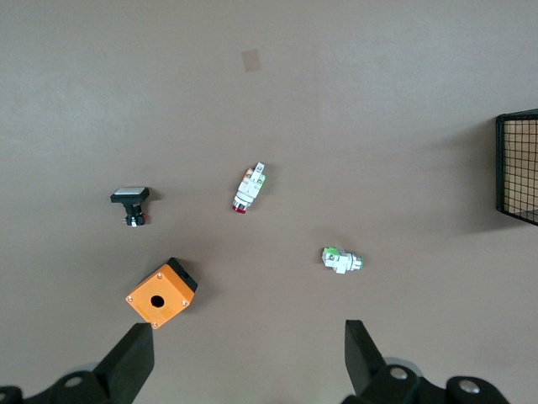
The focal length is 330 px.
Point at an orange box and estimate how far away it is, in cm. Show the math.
Location: (165, 294)
Endpoints: (148, 277), (178, 312)
Size in the image = sqrt((178 - 148)**2 + (312 - 277)**2) = 46 px
Physical size ~ 7.3 cm
Distance from the camera = focal length * physical size / size in the image = 330 * 7.3 / 46 = 52.4 cm
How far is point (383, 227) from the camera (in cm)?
54.8
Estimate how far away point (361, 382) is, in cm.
12.1
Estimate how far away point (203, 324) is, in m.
0.593
